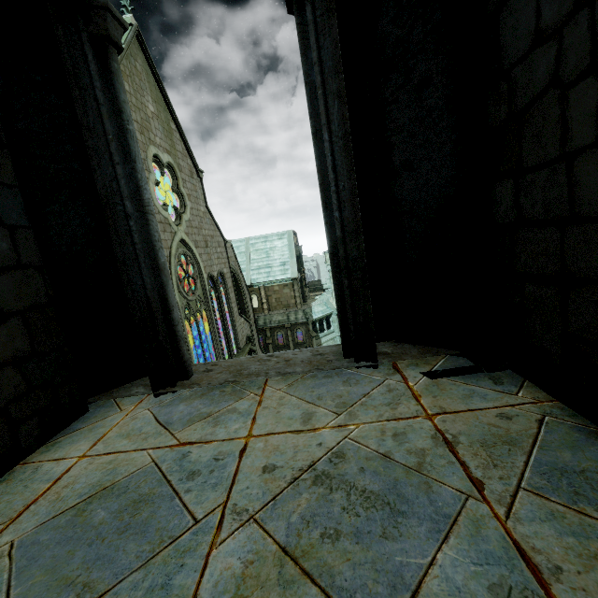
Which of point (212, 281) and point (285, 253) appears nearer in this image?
point (212, 281)

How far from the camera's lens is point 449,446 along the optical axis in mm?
1646

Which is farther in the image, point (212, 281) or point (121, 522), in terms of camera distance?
point (212, 281)

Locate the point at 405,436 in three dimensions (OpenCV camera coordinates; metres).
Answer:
(0.63, 0.82, 1.78)

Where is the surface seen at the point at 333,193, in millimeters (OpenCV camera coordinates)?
(287, -884, 2514)

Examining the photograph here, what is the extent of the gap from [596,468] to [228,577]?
5.49 ft

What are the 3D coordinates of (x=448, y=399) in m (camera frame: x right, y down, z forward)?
(1.04, 0.70, 2.08)

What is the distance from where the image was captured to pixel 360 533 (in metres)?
1.25

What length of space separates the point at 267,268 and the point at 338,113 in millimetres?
36082

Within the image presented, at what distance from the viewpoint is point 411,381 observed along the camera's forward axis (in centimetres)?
239

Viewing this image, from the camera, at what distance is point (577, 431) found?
160cm

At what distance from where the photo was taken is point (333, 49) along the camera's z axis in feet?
7.45

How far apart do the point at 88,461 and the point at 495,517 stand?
2.41 metres

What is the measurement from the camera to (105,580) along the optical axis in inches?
48.3

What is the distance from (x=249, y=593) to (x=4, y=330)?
7.93 feet

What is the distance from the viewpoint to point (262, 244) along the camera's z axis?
39.9 metres

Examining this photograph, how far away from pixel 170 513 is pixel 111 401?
6.22 ft

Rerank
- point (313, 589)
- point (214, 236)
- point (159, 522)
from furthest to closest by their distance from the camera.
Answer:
point (214, 236), point (159, 522), point (313, 589)

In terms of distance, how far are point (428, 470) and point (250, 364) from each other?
2033 millimetres

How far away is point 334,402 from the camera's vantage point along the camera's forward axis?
2281 millimetres

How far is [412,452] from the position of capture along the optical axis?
5.39 ft

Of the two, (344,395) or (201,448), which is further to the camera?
(344,395)

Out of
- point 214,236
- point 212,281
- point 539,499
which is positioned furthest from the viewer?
point 214,236
